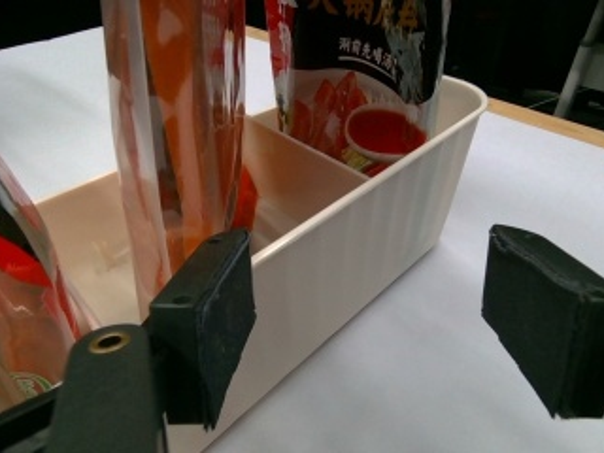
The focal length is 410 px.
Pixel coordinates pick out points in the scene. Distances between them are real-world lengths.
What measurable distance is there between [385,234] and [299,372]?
0.074 meters

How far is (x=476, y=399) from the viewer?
172mm

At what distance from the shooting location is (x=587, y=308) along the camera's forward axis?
2.44 inches

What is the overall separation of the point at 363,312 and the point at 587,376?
146 millimetres

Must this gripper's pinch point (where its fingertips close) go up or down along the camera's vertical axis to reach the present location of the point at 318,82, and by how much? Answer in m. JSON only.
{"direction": "up", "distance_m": 0.082}

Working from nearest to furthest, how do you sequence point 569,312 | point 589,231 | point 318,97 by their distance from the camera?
point 569,312 → point 318,97 → point 589,231

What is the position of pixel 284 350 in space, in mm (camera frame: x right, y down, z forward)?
(-7, 48, 161)

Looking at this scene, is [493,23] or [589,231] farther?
[493,23]

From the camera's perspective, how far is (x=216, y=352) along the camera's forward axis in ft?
0.241

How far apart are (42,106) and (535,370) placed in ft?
1.547

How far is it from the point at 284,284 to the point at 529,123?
1.166 feet

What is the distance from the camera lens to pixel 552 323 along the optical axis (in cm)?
7.1

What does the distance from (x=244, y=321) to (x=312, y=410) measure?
103 mm

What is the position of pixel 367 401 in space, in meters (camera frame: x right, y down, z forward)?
(0.028, 0.075, 0.175)

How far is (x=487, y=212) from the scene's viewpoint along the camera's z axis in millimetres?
265

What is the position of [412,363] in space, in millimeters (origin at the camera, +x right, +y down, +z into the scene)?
(51, 64, 187)

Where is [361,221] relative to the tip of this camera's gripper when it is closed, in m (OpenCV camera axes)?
(0.004, -0.008, 0.038)

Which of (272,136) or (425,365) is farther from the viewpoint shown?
(272,136)

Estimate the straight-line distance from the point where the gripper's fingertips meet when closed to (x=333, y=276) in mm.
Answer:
47

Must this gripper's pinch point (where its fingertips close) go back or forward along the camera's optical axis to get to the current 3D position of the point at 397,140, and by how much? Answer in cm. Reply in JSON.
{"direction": "forward", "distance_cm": 6.7}

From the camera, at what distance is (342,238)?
0.146 m

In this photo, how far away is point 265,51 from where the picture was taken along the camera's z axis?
0.518 metres

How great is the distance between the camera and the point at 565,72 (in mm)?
1726

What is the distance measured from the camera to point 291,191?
24.2 cm

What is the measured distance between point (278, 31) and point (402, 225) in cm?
13.5

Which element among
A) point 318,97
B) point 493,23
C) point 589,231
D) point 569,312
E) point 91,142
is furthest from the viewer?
point 493,23

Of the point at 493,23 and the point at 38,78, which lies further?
the point at 493,23
